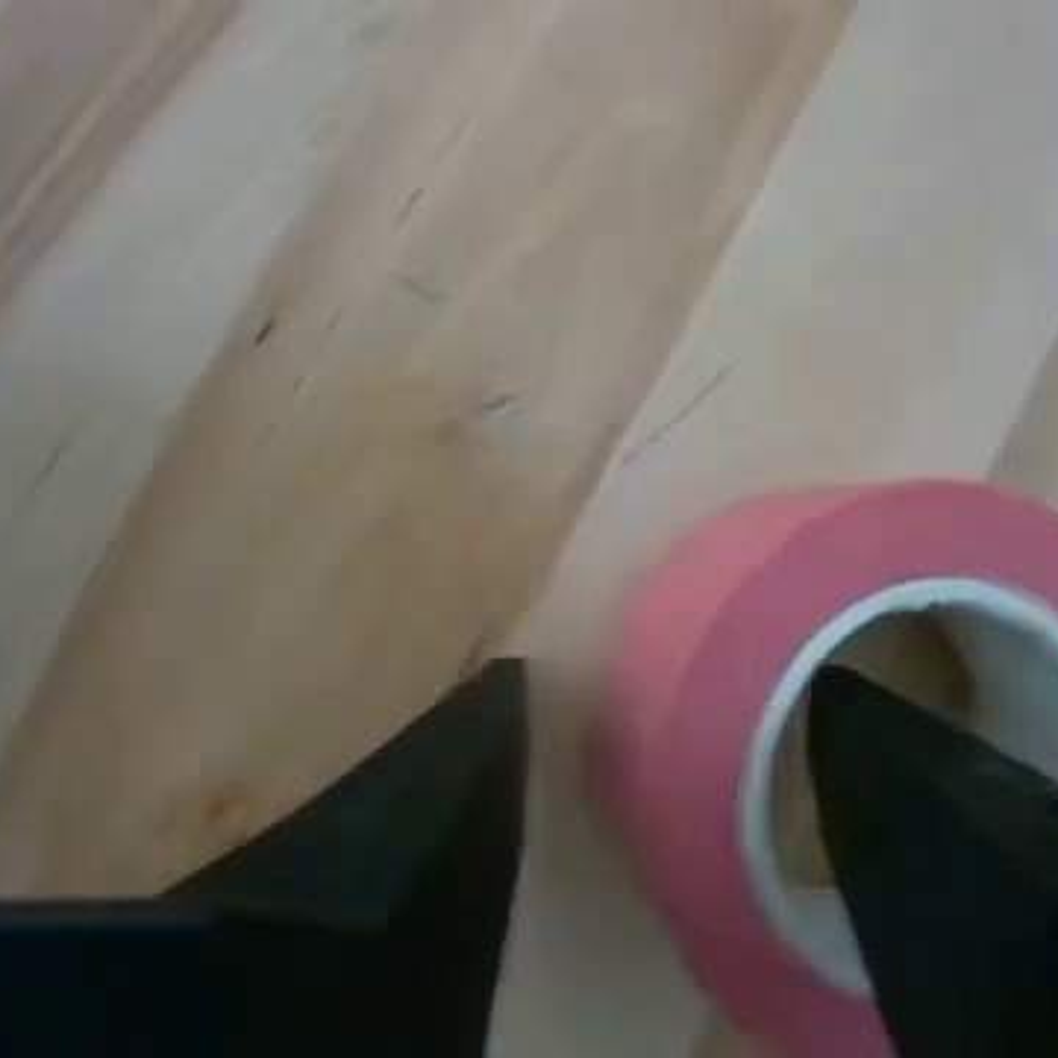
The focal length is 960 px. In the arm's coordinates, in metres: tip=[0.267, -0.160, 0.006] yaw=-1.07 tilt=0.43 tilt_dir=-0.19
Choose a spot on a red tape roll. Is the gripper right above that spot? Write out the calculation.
Red tape roll: at (700, 697)
Going straight down, the gripper lands at: (673, 708)
Gap right in the picture: about -0.003 m
Gap up in the picture: about 0.004 m
Picture right, in the arm's axes = (cos(yaw), sin(yaw)) = (cos(-1.07), sin(-1.07)) = (0.480, -0.877)
Picture up, in the arm's axes = (-sin(yaw), cos(yaw)) = (0.877, 0.480)
Move = gap right * picture right + gap up * picture up = -0.003 * (0.480, -0.877) + 0.004 * (0.877, 0.480) = (0.002, 0.005) m
New position = tip + move = (0.267, -0.160) + (0.002, 0.005) = (0.269, -0.155) m
Distance to move = sqrt(0.002^2 + 0.005^2) = 0.005 m
Lined up (within 0.02 m)? 0.005 < 0.02, so yes
